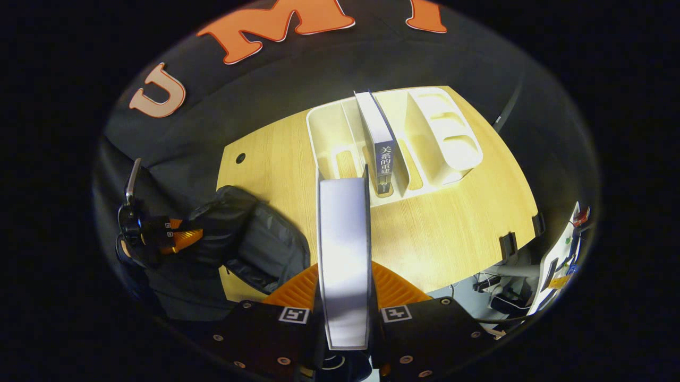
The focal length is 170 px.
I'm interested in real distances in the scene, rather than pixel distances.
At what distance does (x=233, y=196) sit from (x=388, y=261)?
1.626ft

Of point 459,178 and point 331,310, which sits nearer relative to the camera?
point 331,310

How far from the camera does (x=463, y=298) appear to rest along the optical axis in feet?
2.27

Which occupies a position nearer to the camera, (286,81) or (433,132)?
(433,132)

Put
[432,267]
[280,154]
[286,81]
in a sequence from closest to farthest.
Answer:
[432,267] < [286,81] < [280,154]

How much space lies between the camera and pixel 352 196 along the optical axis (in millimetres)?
117

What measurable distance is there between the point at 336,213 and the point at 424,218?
0.33 m

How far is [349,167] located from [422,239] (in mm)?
286

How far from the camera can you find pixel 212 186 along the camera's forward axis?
0.68 m

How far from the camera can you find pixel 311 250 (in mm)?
428

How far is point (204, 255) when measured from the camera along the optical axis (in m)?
0.32

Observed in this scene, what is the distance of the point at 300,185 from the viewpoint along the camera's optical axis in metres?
0.50

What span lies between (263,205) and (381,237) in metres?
0.34

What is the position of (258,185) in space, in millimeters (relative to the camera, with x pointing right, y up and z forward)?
(-281, 39, 543)

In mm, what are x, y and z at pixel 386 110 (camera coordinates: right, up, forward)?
(111, 239, 363)

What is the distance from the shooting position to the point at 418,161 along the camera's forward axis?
427mm

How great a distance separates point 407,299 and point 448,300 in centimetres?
2.4

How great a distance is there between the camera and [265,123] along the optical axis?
621 millimetres

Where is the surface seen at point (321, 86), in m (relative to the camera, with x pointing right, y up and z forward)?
(-0.068, 0.420, 0.471)

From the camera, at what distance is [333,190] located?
11.9 cm

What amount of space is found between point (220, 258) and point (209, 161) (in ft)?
2.22

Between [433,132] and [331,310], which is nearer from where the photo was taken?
[331,310]

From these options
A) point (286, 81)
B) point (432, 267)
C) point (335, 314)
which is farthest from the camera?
point (286, 81)
